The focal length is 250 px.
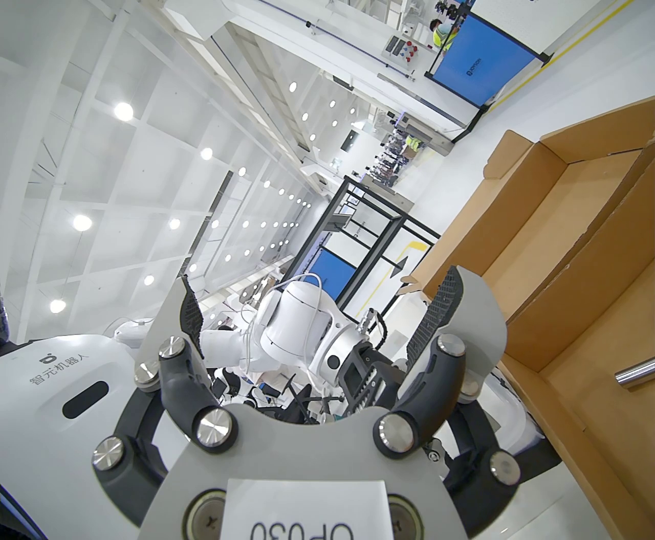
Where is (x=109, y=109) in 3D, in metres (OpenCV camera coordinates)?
(-2.267, -1.453, 2.357)

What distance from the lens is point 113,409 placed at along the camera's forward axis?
0.324 m

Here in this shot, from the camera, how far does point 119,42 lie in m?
2.139

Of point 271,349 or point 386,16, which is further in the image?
point 386,16

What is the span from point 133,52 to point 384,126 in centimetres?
373.4

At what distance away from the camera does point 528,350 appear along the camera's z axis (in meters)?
0.249

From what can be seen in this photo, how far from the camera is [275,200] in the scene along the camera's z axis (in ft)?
18.116

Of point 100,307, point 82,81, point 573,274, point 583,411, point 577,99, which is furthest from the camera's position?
point 100,307

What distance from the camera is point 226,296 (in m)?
5.213

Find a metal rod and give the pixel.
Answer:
(634, 379)

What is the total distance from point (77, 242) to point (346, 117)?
4.738 m

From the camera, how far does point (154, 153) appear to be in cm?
304.8

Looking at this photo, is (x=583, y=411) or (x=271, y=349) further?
(x=271, y=349)

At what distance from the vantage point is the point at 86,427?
0.924 feet

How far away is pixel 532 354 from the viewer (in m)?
0.249

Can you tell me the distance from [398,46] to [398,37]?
0.288 ft

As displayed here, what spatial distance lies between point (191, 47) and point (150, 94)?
729mm

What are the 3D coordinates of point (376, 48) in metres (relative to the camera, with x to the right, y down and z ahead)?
(0.495, -2.144, 2.552)
